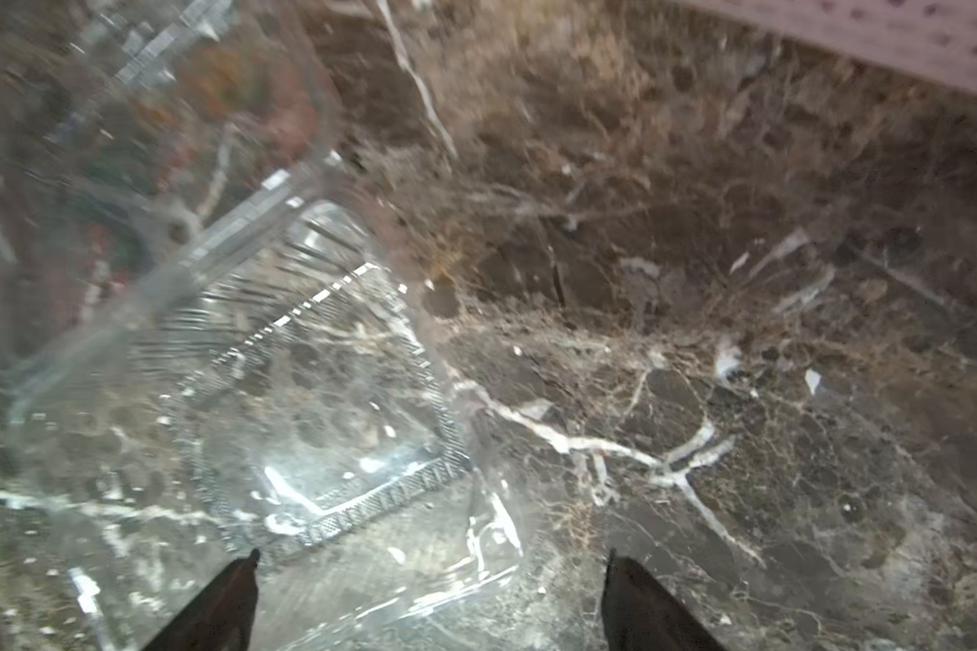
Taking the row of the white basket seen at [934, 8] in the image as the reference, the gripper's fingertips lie below it.
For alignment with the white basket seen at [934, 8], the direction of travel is right.
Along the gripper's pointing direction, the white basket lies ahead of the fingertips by 11.0 centimeters.
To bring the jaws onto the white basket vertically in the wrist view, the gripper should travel 11.4 centimeters up.
